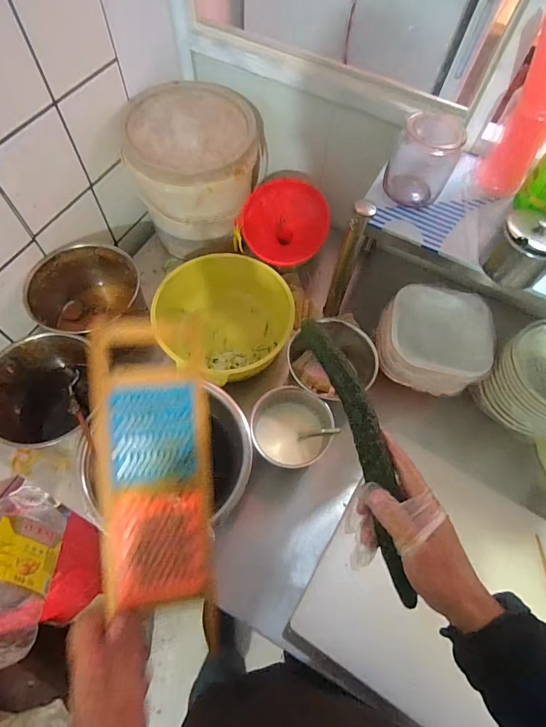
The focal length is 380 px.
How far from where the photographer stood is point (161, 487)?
0.370 meters

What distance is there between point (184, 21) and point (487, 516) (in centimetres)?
104.7

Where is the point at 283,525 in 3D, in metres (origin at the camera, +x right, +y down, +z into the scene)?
(0.018, 0.280, 0.663)

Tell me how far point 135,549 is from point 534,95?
70.4cm

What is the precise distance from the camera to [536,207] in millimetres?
540

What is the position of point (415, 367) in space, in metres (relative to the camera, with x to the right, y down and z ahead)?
(0.249, 0.007, 0.671)

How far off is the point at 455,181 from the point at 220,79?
50.4 cm

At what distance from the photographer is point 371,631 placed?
1.903ft

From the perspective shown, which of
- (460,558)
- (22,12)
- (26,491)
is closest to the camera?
(460,558)

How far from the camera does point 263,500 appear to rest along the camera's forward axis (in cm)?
69.3

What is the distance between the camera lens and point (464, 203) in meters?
0.577

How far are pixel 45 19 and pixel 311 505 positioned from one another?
0.825 meters

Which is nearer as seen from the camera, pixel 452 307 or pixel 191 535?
pixel 191 535

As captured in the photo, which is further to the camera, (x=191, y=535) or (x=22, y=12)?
(x=22, y=12)

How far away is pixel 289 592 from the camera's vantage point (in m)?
0.610

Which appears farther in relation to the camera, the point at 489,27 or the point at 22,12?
the point at 489,27

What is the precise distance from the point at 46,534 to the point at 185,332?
46.3 centimetres

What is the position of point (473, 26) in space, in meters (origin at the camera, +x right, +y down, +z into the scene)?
(0.342, -0.574, 0.655)

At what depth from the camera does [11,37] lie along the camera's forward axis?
0.509 metres

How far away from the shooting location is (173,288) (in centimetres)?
76.3

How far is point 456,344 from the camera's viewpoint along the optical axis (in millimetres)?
693

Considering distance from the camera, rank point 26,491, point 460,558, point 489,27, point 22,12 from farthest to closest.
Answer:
point 26,491
point 489,27
point 22,12
point 460,558

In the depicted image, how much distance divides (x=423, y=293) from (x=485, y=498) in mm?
380
